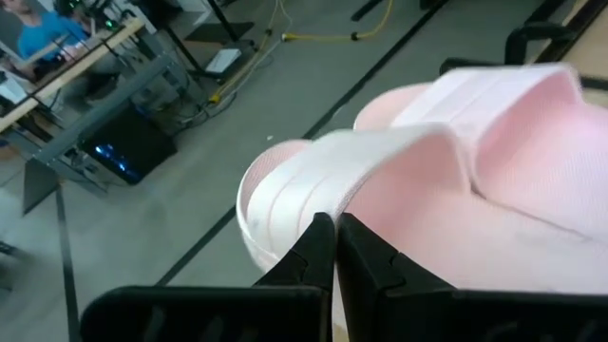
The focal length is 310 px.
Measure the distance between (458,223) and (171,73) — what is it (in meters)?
2.747

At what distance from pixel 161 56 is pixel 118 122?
0.604 m

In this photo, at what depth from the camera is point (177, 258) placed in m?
1.656

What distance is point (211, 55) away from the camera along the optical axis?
2.985 meters

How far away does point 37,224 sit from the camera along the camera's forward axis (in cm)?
252.3

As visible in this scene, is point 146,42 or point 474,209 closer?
point 474,209

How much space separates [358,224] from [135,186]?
8.380 ft

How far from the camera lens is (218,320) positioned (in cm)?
3.4

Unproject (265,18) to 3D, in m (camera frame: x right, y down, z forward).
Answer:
(-0.444, -1.677, 3.300)

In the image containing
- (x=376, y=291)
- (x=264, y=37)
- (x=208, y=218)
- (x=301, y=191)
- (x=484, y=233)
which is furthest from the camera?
(x=264, y=37)

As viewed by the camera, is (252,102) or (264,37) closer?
(252,102)

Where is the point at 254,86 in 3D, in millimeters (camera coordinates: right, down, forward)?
(-425, -705, 2489)

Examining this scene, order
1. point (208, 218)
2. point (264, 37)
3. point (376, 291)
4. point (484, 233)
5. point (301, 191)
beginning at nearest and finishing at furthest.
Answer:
point (376, 291) < point (301, 191) < point (484, 233) < point (208, 218) < point (264, 37)

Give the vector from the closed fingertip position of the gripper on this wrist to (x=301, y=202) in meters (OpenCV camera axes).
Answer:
(-0.012, -0.008, 0.012)

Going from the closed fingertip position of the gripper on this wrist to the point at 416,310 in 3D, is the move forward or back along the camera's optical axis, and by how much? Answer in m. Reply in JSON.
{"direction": "back", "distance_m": 0.066}

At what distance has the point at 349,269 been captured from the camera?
0.265 ft

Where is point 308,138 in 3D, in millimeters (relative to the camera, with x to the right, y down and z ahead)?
(10, -214, 1845)

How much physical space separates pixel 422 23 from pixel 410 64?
450mm

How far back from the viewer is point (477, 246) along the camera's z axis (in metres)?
0.152

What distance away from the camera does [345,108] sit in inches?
74.07

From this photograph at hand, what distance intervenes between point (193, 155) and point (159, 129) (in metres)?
0.348

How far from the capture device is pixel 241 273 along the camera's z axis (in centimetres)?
144.2

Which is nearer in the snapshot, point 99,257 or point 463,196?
point 463,196

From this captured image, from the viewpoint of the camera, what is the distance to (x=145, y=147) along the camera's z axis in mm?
2259

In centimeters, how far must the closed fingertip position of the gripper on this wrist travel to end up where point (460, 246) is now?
8.2

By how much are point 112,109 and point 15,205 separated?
1.777 m

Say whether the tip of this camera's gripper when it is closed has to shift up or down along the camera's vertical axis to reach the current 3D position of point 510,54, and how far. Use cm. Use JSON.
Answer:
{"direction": "up", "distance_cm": 20.8}
